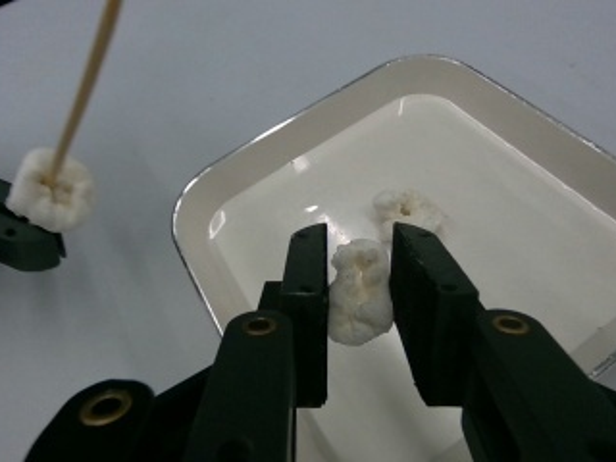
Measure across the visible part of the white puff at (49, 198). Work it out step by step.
Physical size ~ 2.0 cm
Edges: (38, 223), (68, 159)
Size in pixels = sqrt((68 - 38)**2 + (223 - 159)**2) = 71 px
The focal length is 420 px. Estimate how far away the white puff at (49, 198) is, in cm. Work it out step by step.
Distance from the camera = focal length * physical size / size in pixels = 420 * 2.0 / 71 = 11.8 cm
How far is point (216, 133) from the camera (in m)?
0.227
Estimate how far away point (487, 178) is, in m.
0.174
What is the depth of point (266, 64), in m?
0.253
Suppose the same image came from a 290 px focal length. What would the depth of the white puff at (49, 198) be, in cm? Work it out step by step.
Distance from the camera = focal length * physical size / size in pixels = 290 * 2.0 / 71 = 8.2 cm
